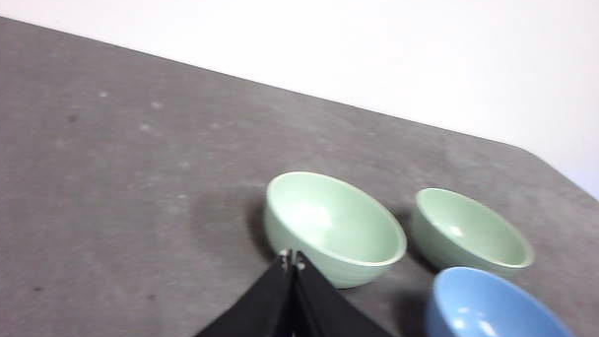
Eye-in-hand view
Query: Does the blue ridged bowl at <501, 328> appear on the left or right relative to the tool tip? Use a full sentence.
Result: To bring the tool in line with the blue ridged bowl at <501, 328>, nudge it right.
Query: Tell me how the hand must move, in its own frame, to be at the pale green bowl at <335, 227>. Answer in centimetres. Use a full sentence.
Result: Move the gripper 4.6 cm to the right, 14.3 cm down and 30.6 cm forward.
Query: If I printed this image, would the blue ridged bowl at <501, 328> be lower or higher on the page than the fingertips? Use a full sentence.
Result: The blue ridged bowl at <501, 328> is lower in the image.
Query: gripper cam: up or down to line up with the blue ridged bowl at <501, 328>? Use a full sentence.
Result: Judging by the wrist camera, the tool tip reaches alignment with the blue ridged bowl at <501, 328> by moving down.
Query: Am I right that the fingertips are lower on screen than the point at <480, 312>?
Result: No.
